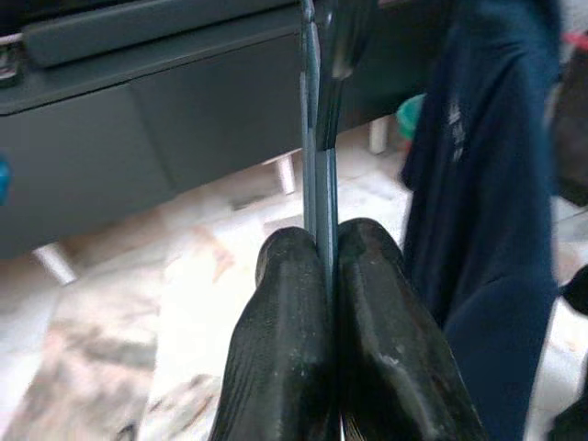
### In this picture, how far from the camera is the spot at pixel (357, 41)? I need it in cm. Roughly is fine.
7 cm.

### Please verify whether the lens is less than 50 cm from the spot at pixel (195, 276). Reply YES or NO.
NO.

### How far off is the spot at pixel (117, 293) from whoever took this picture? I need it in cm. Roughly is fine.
103 cm.

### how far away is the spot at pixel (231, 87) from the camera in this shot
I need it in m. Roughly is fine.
0.87 m.

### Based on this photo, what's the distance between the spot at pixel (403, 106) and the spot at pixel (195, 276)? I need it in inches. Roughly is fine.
31 in.

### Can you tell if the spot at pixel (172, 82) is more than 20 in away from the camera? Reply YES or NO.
YES.

